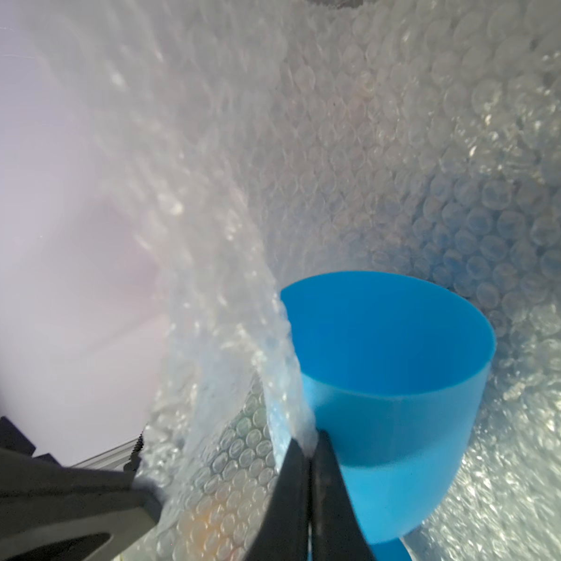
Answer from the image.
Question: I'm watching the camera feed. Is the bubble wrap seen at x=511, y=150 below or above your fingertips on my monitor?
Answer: above

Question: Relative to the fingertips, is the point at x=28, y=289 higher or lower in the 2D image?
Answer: higher

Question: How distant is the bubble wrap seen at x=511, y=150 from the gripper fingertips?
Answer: 4.5 in

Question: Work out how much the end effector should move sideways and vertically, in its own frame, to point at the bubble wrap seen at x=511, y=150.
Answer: right: 2.7 in, then up: 2.9 in

